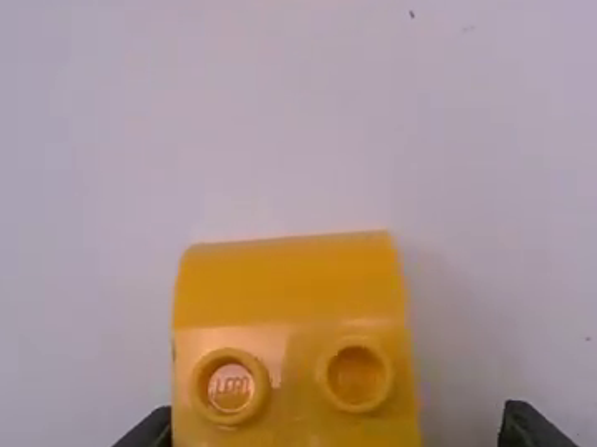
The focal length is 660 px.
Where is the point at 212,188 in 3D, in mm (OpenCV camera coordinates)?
(-15, -6, 114)

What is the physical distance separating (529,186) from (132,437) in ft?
0.25

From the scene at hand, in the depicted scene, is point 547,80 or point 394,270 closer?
point 394,270

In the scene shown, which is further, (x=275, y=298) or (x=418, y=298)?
(x=418, y=298)

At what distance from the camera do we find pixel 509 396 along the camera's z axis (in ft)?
0.34

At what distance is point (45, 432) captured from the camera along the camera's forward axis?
10.5cm

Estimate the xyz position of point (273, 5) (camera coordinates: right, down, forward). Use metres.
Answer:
(-0.005, -0.042, 0.124)

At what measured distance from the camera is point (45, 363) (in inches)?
4.24

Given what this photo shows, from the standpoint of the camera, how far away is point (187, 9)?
12.5cm

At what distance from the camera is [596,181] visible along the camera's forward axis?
11.1 centimetres

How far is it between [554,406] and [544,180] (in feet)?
0.12

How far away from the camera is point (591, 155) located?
11.3 cm

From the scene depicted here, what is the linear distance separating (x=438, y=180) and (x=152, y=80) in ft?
0.18

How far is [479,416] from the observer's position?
0.334 feet

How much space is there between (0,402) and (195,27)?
7.3 cm

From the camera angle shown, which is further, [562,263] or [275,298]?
[562,263]

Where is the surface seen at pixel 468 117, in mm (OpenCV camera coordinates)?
(31, -19, 116)

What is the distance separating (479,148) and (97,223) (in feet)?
0.22

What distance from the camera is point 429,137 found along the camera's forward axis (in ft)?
0.38

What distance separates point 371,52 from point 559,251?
0.05 metres

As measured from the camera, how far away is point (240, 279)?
0.284 ft
